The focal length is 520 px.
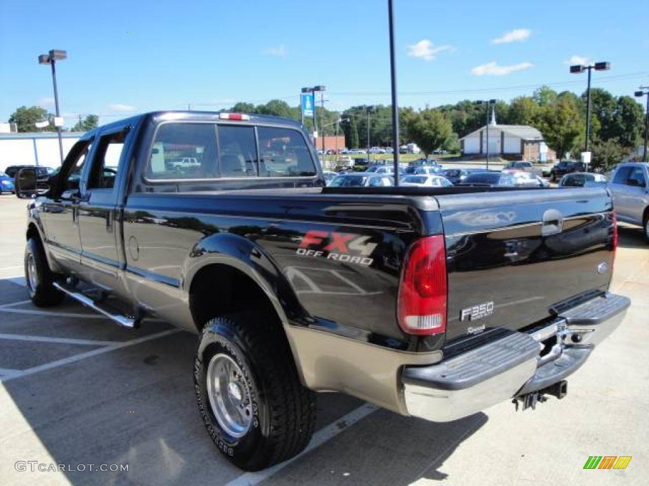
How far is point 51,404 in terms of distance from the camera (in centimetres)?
390

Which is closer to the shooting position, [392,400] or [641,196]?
[392,400]

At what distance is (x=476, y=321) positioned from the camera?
2.42m

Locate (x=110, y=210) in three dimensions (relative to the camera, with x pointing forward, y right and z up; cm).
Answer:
(422, -172, 26)

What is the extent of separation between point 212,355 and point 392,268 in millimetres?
1463

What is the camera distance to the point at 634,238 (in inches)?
483

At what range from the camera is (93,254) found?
4676mm

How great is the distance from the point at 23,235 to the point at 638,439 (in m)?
15.0

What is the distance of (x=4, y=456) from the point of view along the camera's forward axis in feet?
10.5

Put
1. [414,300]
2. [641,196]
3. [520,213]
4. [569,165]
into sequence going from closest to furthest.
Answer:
[414,300], [520,213], [641,196], [569,165]

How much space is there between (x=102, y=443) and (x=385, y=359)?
2.13m

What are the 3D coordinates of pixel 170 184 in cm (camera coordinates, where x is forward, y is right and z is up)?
(420, -123, 47)

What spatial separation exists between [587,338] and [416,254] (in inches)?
61.7

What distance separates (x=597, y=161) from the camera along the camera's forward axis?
41500mm

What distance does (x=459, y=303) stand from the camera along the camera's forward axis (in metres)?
2.30

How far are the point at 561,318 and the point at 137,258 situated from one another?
293cm

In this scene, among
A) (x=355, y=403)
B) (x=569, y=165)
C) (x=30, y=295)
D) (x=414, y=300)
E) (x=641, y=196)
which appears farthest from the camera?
(x=569, y=165)

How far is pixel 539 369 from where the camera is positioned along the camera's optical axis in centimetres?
276

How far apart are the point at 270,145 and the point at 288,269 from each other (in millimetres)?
2543

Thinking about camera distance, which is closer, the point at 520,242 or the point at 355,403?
the point at 520,242

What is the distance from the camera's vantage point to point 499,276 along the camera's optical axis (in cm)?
251

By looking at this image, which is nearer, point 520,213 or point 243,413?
point 520,213

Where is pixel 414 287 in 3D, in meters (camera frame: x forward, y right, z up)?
(2.13, 0.37, -0.18)
